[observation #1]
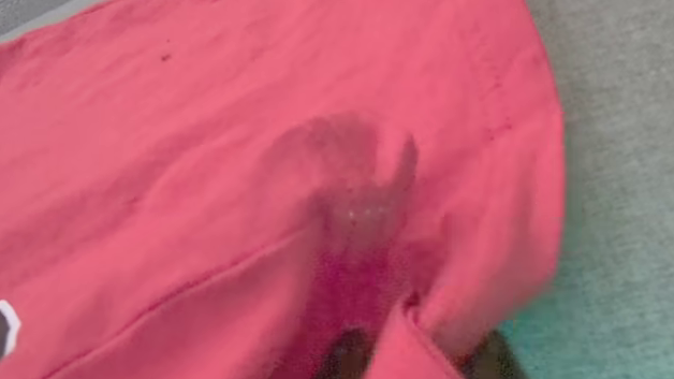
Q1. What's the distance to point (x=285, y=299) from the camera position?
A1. 10.8 centimetres

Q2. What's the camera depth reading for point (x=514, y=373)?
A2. 7.9 centimetres

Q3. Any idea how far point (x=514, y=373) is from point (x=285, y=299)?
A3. 4.9 centimetres

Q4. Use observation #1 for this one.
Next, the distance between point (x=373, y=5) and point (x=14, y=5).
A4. 38.6 centimetres

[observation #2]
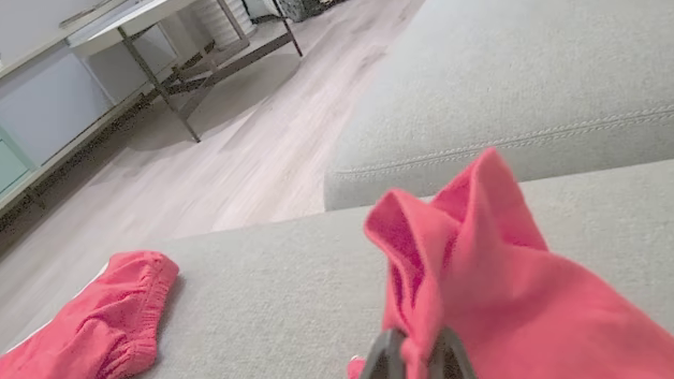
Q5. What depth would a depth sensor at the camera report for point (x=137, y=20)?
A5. 214.5 centimetres

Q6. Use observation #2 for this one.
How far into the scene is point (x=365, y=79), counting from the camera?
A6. 199.9 centimetres

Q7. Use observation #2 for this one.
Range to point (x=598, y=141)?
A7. 48.3 centimetres

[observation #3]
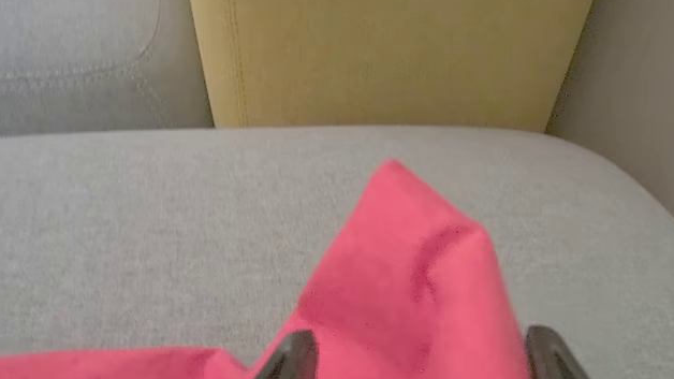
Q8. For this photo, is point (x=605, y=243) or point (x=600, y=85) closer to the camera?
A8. point (x=605, y=243)

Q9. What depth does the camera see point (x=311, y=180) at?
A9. 30.2 centimetres

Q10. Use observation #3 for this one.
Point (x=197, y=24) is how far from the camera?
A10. 46.1 centimetres

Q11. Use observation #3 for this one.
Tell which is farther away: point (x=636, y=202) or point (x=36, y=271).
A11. point (x=636, y=202)

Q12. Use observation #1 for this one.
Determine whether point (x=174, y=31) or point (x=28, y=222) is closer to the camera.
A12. point (x=28, y=222)

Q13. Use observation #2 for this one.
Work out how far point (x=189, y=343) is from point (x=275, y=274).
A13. 8.2 centimetres

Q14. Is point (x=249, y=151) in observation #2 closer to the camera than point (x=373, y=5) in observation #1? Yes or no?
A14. no

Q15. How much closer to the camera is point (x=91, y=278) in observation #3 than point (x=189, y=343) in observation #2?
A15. 15.8 centimetres

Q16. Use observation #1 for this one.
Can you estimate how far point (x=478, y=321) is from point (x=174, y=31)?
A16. 16.0 centimetres

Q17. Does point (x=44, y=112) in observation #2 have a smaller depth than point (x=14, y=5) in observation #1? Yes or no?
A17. no

